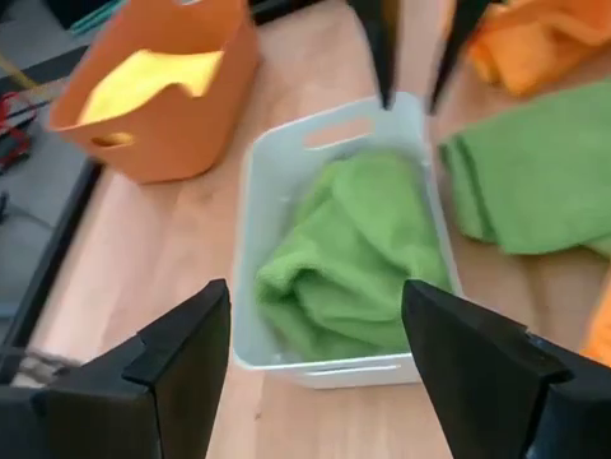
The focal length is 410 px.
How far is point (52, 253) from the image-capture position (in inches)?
19.57

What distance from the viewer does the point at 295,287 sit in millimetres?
290

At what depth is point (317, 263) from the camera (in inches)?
10.83

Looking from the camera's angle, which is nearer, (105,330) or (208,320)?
(208,320)

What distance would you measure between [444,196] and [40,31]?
6.18 m

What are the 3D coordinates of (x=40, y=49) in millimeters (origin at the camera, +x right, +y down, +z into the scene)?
(-3048, -2070, 4509)

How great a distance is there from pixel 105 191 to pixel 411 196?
43.8 centimetres

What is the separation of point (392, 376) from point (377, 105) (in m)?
0.19

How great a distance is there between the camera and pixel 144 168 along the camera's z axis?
47.6 cm

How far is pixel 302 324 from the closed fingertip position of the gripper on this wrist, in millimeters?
189

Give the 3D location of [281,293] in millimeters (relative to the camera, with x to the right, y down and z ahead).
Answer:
(-17, 45, 291)

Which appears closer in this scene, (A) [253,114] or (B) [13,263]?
(A) [253,114]

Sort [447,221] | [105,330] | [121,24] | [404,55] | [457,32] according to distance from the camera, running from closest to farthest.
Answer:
[457,32], [447,221], [105,330], [404,55], [121,24]

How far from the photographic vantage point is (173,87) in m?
0.39

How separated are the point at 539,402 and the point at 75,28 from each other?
18.079 feet

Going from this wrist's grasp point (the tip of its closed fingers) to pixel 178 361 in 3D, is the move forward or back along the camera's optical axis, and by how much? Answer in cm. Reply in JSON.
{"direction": "back", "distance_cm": 4.3}

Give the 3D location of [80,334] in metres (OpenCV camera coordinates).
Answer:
(-0.239, 0.112, 0.419)

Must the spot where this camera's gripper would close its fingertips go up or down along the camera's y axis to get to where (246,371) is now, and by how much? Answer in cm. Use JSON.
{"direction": "down", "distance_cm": 9.4}

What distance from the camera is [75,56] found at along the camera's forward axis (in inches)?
152.77

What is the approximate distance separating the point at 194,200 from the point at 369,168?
0.24 m

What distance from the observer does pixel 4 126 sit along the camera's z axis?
305.1 centimetres

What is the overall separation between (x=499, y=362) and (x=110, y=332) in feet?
1.37

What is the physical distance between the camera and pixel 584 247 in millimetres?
285

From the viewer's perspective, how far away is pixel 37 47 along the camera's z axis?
458.2cm

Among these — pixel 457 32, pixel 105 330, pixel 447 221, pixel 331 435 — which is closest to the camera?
pixel 457 32

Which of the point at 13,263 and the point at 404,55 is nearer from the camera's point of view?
the point at 404,55

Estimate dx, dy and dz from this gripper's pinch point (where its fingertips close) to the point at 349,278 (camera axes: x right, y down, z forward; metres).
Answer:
(0.026, 0.011, 0.160)
